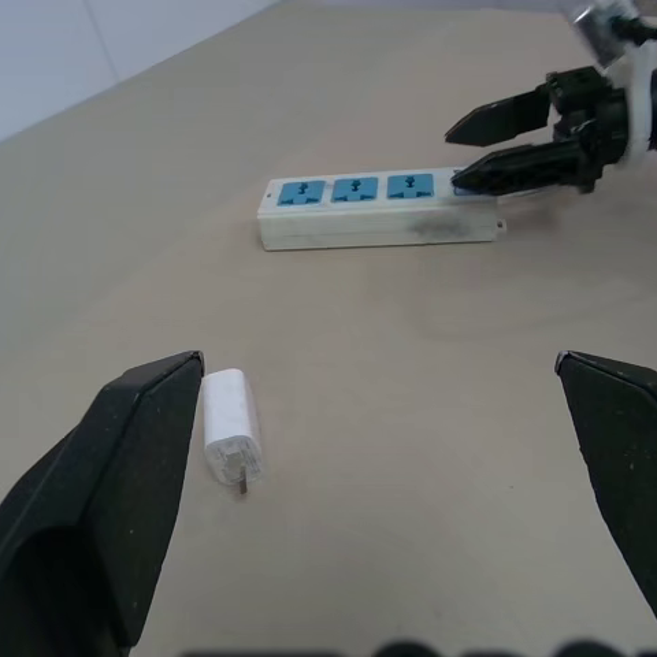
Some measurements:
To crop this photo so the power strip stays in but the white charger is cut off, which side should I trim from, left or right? left
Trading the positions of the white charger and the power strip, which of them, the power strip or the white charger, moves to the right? the white charger
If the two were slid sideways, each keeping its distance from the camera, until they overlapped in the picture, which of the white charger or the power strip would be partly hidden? the power strip
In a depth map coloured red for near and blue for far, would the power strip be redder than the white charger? no
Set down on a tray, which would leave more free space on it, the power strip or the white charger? the white charger
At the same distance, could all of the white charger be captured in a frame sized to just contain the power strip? yes
